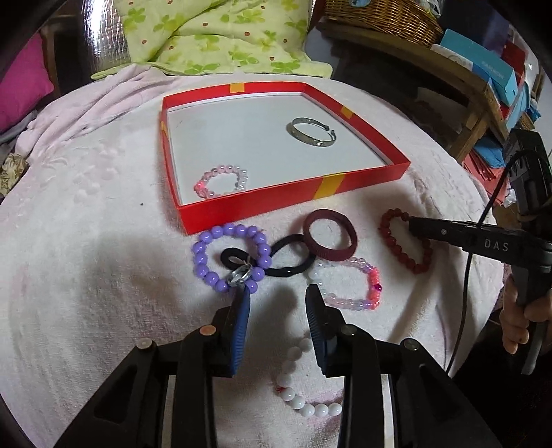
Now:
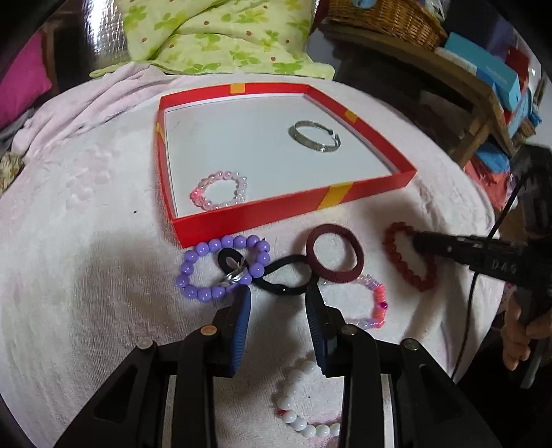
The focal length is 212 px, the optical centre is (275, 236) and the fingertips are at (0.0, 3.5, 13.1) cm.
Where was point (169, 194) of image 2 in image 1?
[174, 186]
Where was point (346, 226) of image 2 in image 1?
[341, 213]
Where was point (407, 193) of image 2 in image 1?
[402, 184]
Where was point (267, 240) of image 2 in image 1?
[266, 229]
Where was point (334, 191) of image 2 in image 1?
[328, 180]
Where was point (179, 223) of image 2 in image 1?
[184, 210]
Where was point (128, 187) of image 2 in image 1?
[134, 182]
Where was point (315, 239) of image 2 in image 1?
[311, 223]
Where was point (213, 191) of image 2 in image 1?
[215, 183]
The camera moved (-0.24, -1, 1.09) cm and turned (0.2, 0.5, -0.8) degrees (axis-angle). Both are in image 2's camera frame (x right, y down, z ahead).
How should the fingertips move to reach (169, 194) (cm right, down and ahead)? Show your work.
In image 1: (174, 186)
Lens distortion: too large to triangulate
Estimated depth ≈ 14.5 cm
Right of the camera ≈ -8.1 cm
Down from the camera ≈ -3.2 cm
From the fingertips = (right, down, depth) − fingertips = (-8.1, -3.2, 14.5) − (0.0, 3.5, 13.1) = (-8.1, -6.7, 1.4) cm
Between the fingers? no
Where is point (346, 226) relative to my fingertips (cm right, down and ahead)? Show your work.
In image 1: (341, 213)
Lens distortion: too large to triangulate
Estimated depth ≈ 17.5 cm
Right of the camera ≈ 6.1 cm
Down from the camera ≈ -0.8 cm
From the fingertips = (right, down, depth) − fingertips = (6.1, -0.8, 17.5) − (0.0, 3.5, 13.1) = (6.1, -4.3, 4.4) cm
Between the fingers? no
